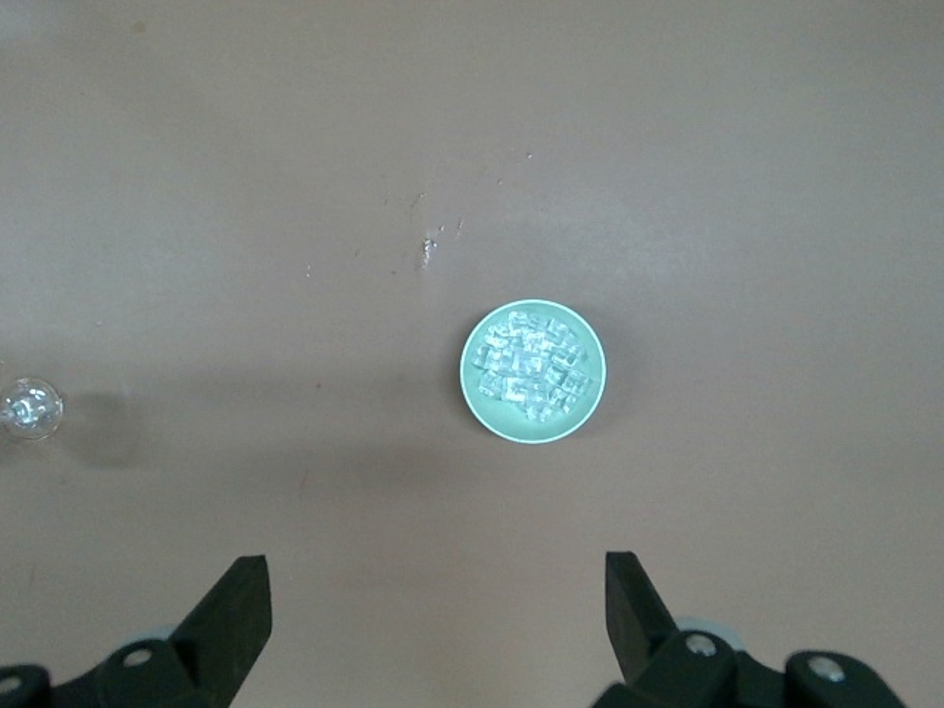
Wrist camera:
Estimate the distance from the fingertips to the bowl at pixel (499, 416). Use mm. Leave out the unit.
400
